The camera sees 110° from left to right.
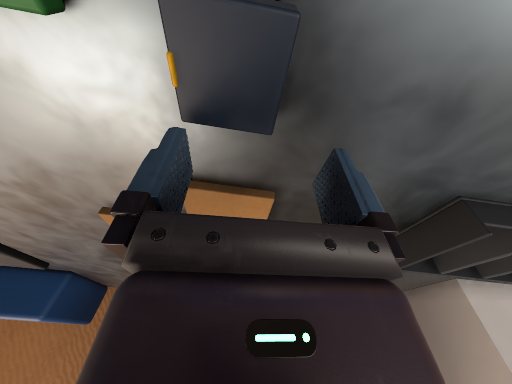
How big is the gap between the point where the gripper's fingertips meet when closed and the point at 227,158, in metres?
0.050

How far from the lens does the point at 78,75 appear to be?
0.120m

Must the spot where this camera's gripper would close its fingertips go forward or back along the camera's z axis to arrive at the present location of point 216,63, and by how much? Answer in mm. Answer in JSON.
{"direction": "back", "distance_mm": 40}

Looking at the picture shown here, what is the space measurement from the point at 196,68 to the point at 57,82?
112 millimetres

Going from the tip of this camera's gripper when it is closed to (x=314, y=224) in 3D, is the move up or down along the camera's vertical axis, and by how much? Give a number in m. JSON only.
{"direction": "down", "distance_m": 0.036}

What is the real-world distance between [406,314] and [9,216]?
0.502 meters

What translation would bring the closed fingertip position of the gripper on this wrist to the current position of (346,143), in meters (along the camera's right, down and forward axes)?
(0.073, -0.017, 0.020)

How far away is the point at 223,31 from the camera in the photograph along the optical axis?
3.15 inches

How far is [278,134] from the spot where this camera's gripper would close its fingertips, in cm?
3.3

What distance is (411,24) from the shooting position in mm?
92

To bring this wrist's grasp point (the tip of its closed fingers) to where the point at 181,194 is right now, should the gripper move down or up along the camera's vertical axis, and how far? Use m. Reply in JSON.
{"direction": "down", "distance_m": 0.024}

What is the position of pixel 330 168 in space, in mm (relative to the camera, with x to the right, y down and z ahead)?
(51, -16, 123)

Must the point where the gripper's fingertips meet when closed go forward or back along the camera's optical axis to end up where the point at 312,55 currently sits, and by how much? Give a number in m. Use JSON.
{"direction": "back", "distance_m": 0.025}

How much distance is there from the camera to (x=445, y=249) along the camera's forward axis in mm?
195

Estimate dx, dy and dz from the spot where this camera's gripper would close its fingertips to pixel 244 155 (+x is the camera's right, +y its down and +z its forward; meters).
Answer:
(-0.013, -0.011, 0.036)

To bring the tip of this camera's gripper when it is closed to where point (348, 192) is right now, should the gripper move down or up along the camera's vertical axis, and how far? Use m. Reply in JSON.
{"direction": "down", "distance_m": 0.023}

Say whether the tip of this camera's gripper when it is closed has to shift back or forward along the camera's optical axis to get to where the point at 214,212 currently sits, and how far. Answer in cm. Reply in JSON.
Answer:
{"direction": "forward", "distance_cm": 8.8}

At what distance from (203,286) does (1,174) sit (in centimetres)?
32.1

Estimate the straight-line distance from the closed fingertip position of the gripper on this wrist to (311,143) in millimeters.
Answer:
52

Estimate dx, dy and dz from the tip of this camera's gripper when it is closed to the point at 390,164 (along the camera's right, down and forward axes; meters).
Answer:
(0.120, -0.002, 0.034)
